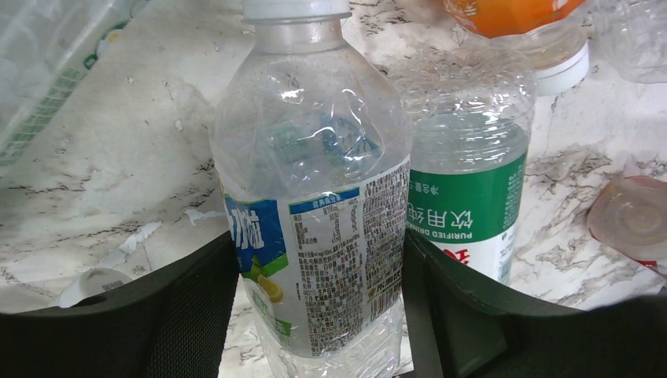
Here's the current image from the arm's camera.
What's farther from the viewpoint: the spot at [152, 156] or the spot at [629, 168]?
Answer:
the spot at [629, 168]
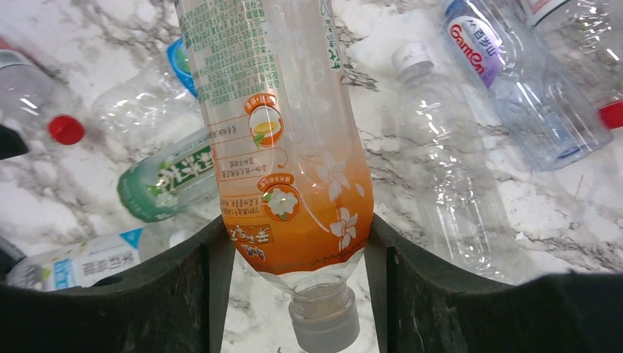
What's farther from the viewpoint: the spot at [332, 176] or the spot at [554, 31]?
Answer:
the spot at [554, 31]
